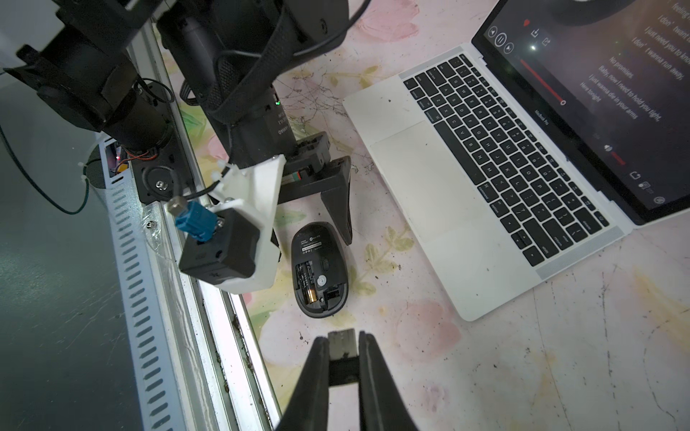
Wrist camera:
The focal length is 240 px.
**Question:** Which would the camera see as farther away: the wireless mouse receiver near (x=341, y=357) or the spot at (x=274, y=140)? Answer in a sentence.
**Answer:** Looking at the wireless mouse receiver near (x=341, y=357) and the spot at (x=274, y=140), the one further back is the spot at (x=274, y=140).

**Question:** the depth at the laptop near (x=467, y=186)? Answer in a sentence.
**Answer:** The distance from the camera to the laptop near (x=467, y=186) is 29.2 cm.

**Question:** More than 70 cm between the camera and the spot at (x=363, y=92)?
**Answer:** no

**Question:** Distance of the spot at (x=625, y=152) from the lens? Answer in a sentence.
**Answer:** The z-distance from the camera to the spot at (x=625, y=152) is 25.6 cm.

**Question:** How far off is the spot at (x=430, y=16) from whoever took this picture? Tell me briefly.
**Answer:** The spot at (x=430, y=16) is at a depth of 39.9 cm.

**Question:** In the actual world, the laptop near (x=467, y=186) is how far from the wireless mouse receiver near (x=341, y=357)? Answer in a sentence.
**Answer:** The actual distance between the laptop near (x=467, y=186) and the wireless mouse receiver near (x=341, y=357) is close to 26.2 cm.

